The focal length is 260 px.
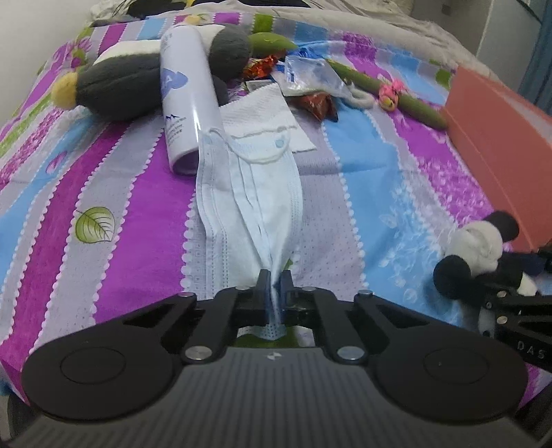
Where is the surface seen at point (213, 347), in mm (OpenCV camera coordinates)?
(-16, 34, 60)

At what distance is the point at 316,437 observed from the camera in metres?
0.033

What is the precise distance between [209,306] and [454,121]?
1.400ft

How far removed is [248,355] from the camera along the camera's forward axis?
5.8 centimetres

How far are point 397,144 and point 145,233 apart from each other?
300 millimetres

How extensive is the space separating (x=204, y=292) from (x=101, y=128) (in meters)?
0.302

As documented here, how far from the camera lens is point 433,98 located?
0.416m

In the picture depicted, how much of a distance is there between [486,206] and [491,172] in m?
0.057

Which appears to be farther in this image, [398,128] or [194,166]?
[398,128]

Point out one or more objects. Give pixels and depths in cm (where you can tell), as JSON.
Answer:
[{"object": "clear plastic bag", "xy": [307, 74]}, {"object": "white paper napkin", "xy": [266, 110], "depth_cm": 29.9}, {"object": "white spray can", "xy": [186, 97], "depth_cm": 22.1}, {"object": "striped floral bedsheet", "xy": [380, 165], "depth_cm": 25.3}]

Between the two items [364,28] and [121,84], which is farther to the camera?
[364,28]

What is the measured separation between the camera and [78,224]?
0.186 meters

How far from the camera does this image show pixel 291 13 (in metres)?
0.501

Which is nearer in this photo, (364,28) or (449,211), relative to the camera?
(449,211)

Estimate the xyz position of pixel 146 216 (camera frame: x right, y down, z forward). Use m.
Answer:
(-0.108, 0.000, 0.197)

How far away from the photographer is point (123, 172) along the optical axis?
0.762 feet

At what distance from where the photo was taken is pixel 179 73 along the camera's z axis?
0.746ft

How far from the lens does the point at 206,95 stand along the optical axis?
0.232 metres
